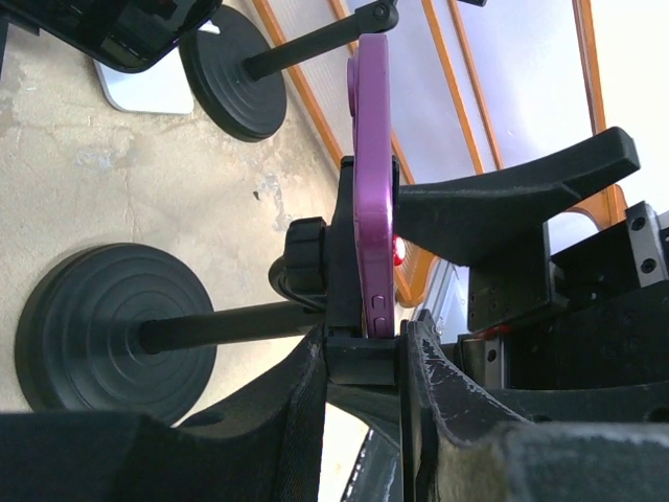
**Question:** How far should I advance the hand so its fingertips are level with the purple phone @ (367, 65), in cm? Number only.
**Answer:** 3.5

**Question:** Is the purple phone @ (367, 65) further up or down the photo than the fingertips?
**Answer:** up

